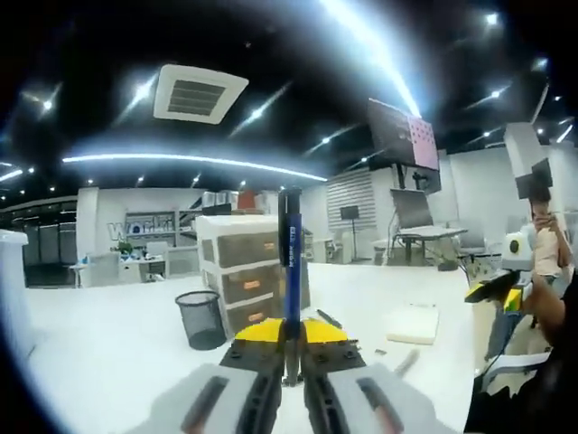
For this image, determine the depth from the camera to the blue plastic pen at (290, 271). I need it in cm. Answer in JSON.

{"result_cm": 9.6}

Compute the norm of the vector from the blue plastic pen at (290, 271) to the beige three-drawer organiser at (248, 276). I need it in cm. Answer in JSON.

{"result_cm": 28.3}

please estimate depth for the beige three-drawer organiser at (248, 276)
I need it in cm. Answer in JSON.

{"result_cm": 35.7}

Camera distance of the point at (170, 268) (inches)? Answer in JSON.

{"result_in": 64.6}

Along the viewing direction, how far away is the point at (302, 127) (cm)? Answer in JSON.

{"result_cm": 301.9}

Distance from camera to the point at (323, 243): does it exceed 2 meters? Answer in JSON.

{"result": true}

